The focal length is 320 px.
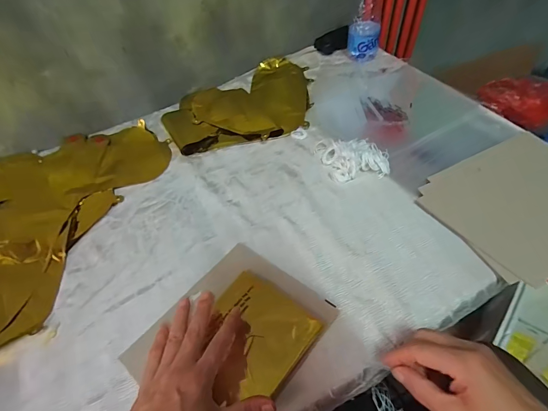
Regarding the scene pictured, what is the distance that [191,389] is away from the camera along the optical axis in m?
0.284

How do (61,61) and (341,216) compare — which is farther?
(61,61)

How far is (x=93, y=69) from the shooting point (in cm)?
56.2

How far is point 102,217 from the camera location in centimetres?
50.6

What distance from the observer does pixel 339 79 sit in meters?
0.645

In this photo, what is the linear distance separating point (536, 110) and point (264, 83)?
86.4cm

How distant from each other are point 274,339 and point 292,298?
53 mm

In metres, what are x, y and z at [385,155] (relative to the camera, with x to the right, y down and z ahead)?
(0.170, -0.077, 0.494)

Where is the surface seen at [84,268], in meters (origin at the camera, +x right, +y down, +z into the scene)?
(-0.262, 0.087, 0.448)

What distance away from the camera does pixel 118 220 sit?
500mm

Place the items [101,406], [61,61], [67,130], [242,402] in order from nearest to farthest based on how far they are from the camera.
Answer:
[242,402] → [101,406] → [61,61] → [67,130]

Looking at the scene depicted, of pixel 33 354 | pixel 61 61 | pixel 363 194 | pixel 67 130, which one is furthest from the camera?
pixel 67 130

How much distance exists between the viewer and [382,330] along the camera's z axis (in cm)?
34.9

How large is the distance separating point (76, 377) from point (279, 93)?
56.8 centimetres

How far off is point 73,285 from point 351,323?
35.9 cm

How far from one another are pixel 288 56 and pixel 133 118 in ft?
1.208

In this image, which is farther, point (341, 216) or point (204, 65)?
point (204, 65)

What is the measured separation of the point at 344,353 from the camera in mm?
338

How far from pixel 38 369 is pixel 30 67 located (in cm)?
45.3

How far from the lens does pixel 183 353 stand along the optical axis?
1.029 ft

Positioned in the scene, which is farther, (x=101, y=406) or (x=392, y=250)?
(x=392, y=250)

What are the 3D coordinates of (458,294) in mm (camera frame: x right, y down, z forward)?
(209, 101, 367)

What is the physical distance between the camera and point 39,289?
42.3 centimetres
